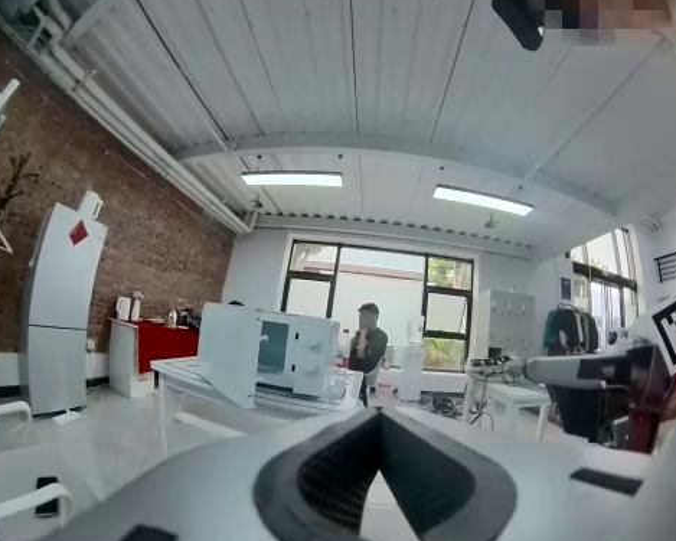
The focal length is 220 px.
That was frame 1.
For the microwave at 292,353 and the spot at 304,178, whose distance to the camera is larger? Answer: The spot at 304,178
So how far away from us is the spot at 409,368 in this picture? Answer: 2.7 metres
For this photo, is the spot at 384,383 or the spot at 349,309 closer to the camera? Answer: The spot at 384,383
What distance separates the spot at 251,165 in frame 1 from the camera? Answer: 2.7 metres
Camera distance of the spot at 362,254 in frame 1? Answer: 4.0 metres
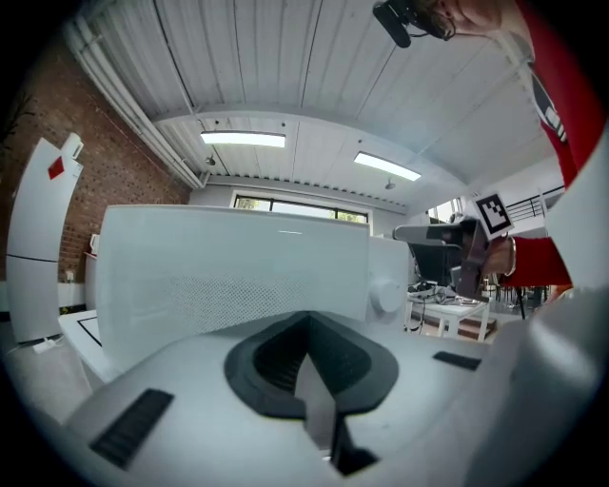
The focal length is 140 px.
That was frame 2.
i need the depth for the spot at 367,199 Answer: 3.4 metres
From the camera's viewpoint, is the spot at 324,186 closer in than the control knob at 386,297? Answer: Nope
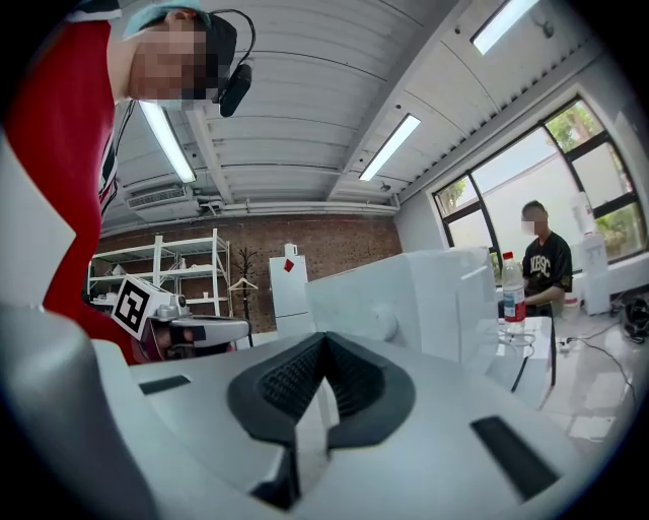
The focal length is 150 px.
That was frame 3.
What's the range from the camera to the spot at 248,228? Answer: 2.7 metres
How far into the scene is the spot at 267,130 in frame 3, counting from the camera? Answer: 1.5 metres
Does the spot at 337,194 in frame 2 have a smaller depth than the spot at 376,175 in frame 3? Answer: Nope
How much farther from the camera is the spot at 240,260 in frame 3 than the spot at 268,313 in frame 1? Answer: 1.8 metres
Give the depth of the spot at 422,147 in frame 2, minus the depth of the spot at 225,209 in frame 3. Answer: -0.7 metres
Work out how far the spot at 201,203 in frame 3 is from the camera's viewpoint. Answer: 2.1 metres
